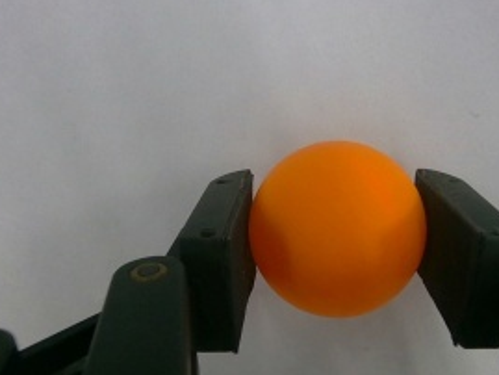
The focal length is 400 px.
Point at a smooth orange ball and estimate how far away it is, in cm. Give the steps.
Location: (336, 219)
Opposite edges: (275, 167), (399, 290)
Apparent size = √((399 - 275)² + (290 - 167)²) = 175 px
Physical size ≈ 4.0 cm
Distance = focal length · physical size / apparent size = 400 · 4.0 / 175 = 9.1 cm
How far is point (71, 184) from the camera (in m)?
0.118
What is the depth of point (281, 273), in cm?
9.1
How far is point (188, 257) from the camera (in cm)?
7.5
